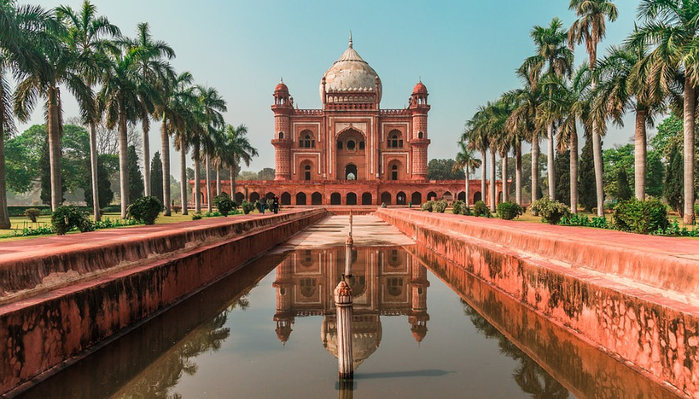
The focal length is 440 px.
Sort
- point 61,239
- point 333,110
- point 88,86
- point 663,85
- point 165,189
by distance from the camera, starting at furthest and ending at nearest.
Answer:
point 333,110
point 165,189
point 88,86
point 663,85
point 61,239

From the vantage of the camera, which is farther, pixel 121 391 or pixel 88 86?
pixel 88 86

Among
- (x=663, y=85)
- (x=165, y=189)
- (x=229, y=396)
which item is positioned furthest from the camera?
(x=165, y=189)

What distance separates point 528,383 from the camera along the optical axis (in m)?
4.29

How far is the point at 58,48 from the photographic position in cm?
1766

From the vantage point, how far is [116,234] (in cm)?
1159

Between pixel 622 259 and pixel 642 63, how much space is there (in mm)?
13945

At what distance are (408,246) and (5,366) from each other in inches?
514

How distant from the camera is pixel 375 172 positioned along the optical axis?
58688mm

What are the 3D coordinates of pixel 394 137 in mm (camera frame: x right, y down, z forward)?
(6269, -8570, 60656)

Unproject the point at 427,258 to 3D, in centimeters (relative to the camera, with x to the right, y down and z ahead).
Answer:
(232, 175, 1309)

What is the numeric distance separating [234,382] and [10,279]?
2.57 metres

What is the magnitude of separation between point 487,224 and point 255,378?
974 cm

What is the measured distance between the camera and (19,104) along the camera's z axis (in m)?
18.1

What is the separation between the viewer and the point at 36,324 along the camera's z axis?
13.5 ft

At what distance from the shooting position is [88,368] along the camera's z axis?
4.45 meters

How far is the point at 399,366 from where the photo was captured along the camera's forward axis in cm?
466

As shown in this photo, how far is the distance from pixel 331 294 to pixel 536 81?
2274cm

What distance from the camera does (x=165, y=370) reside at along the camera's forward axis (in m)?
4.62

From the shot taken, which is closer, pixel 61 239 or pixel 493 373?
pixel 493 373

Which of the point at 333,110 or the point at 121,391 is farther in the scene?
the point at 333,110

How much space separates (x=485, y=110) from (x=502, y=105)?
272 centimetres

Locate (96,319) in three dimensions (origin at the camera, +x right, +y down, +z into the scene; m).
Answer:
(-2.95, 1.40, 5.10)
